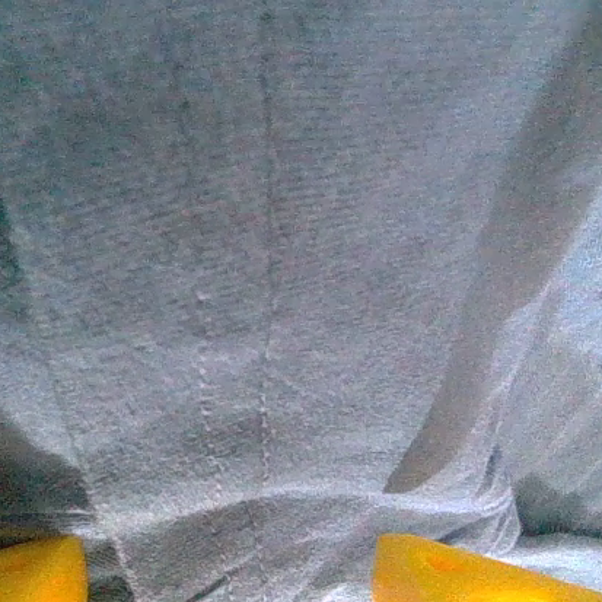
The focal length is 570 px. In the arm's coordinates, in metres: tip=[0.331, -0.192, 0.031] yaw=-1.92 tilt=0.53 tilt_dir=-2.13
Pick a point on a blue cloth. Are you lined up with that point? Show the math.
Blue cloth: at (198, 583)
Where the gripper would land: (206, 533)
Gap right in the image ≈ -0.003 m
Gap up in the image ≈ -0.011 m
Image right, in the arm's axes = (cos(yaw), sin(yaw)) = (cos(-1.92), sin(-1.92)) = (-0.342, -0.940)
Image up, in the arm's axes = (-sin(yaw), cos(yaw)) = (0.940, -0.342)
Move = gap right × image right + gap up × image up = -0.003 × (-0.342, -0.940) + (-0.011) × (0.940, -0.342) = (-0.009, 0.007) m
Target = tip + move = (0.331, -0.192) + (-0.009, 0.007) = (0.322, -0.185) m
Length of the move = √((-0.009)² + 0.007²) = 0.011 m
Lined up (within 0.02 m)? 0.011 < 0.02, so yes
